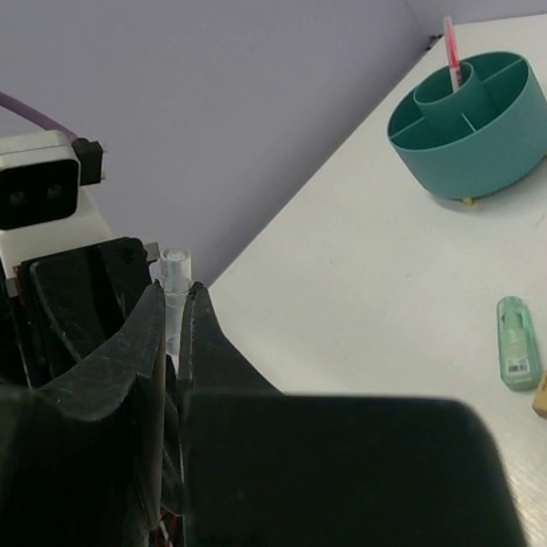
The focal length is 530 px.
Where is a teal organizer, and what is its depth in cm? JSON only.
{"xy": [472, 139], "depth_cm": 49.8}
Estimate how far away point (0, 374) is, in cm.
35.0
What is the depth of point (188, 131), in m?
0.81
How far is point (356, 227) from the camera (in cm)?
67.2
